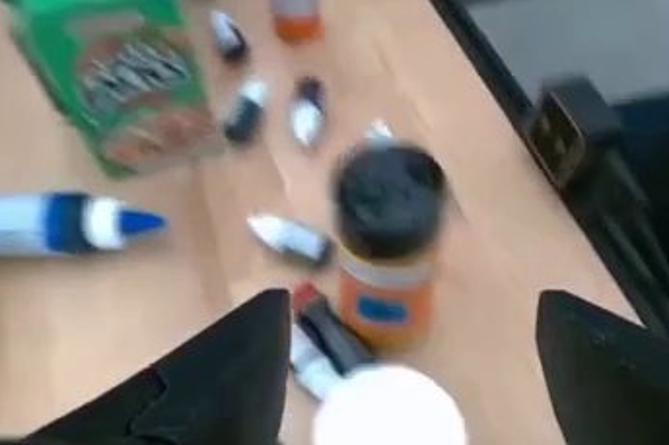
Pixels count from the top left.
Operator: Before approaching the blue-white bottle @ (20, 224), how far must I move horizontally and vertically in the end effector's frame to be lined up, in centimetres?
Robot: 19.3 cm to the left, then 6.4 cm down
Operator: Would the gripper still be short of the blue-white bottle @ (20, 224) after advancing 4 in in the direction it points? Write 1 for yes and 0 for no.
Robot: 1
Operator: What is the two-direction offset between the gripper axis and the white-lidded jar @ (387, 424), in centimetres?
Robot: 0.2 cm to the left, then 7.5 cm down
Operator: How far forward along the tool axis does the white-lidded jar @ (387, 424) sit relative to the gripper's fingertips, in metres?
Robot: 0.067 m
